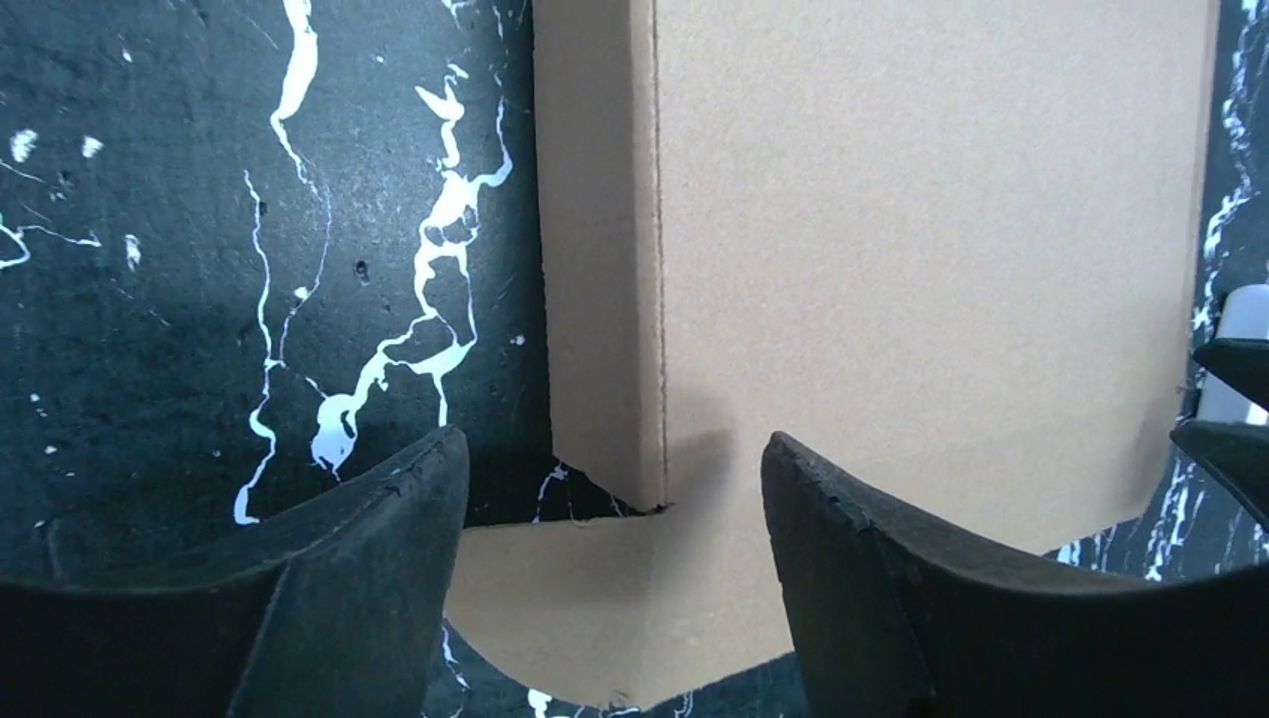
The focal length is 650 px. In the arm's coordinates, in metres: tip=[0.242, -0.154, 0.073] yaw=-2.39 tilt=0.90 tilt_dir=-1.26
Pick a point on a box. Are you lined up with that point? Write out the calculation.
Box: pixel (870, 201)
Going straight down, the gripper lands at: (525, 407)
Offset right in the image ≈ 0.074 m
Offset up in the image ≈ 0.059 m
Image right, in the arm's axes = (cos(yaw), sin(yaw)) = (cos(-2.39), sin(-2.39)) = (-0.731, -0.683)
Image up, in the arm's axes = (-sin(yaw), cos(yaw)) = (0.683, -0.731)
Move = offset right × image right + offset up × image up = 0.074 × (-0.731, -0.683) + 0.059 × (0.683, -0.731) = (-0.014, -0.094) m
New position = tip + move = (0.242, -0.154) + (-0.014, -0.094) = (0.228, -0.248) m
Length of the move = √((-0.014)² + (-0.094)²) = 0.095 m
Lined up (within 0.02 m)? 0.095 ≥ 0.02, so no
